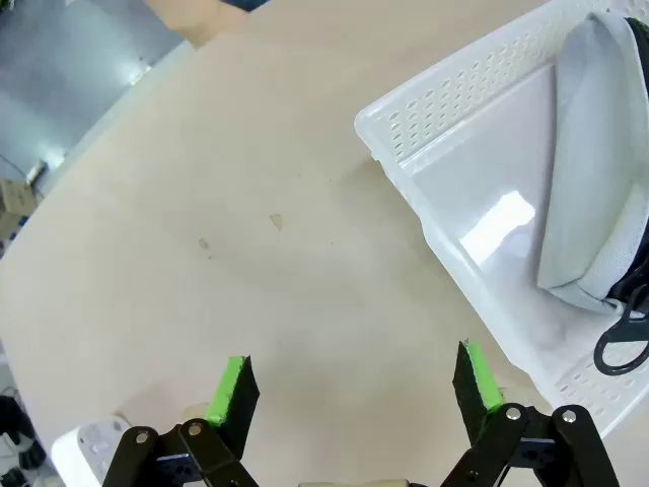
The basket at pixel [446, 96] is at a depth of 202 millimetres.
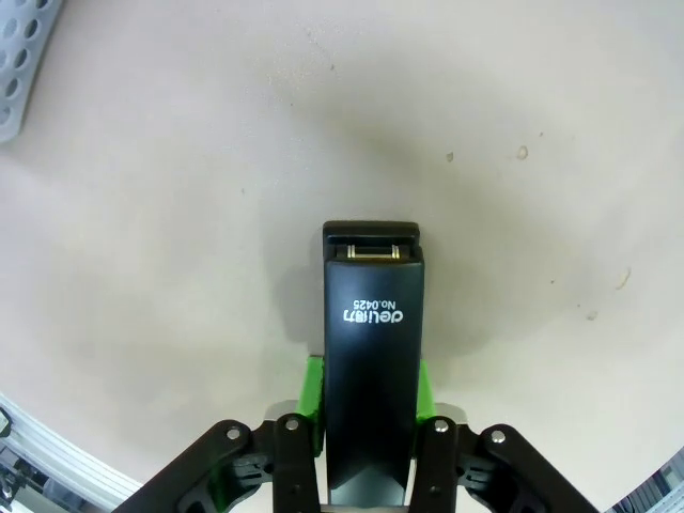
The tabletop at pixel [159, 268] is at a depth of 144 millimetres.
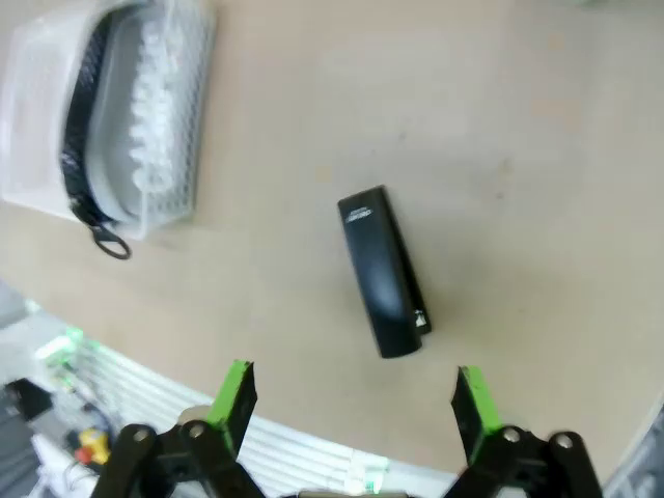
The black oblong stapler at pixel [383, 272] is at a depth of 238 millimetres.
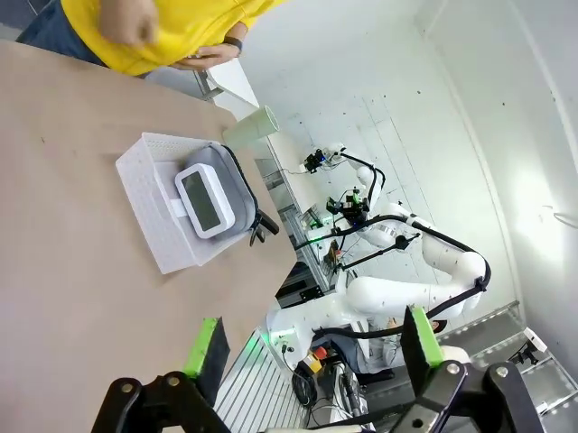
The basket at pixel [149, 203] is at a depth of 454 millimetres.
